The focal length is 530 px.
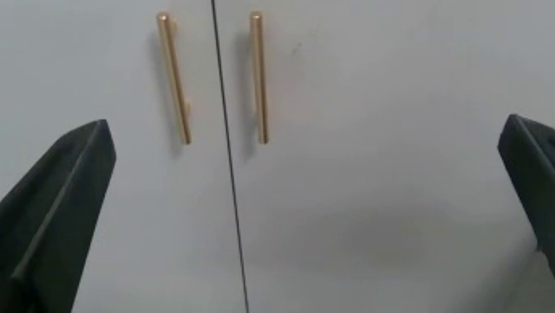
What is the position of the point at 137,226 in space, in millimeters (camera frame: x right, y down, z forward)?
(-174, 86, 648)

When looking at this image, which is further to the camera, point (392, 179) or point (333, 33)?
point (392, 179)

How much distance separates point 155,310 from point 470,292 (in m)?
0.469

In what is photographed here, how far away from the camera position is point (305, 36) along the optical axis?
463mm

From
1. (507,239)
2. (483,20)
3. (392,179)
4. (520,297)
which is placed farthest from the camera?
(520,297)

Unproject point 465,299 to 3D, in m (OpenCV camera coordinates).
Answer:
(0.280, 0.213, 0.786)

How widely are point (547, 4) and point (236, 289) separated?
1.741ft

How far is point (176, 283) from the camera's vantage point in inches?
29.01

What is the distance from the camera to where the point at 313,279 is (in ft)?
2.430

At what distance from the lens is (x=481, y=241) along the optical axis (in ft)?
2.261

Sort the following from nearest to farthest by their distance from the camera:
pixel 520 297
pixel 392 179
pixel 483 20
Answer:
pixel 483 20, pixel 392 179, pixel 520 297

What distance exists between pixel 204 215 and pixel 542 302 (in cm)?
53.8

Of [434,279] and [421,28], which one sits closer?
[421,28]

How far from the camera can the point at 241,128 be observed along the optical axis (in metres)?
0.540

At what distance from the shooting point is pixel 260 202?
624mm

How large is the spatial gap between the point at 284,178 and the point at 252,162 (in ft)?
0.147

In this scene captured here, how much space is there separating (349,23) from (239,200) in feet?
0.847

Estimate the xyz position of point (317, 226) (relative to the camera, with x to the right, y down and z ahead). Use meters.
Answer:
(0.048, 0.087, 0.659)

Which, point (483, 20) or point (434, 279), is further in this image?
point (434, 279)

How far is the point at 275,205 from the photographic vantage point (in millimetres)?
627

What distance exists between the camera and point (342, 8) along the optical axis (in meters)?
0.444

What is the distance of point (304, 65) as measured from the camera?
1.594ft

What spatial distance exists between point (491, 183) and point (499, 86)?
0.143 metres
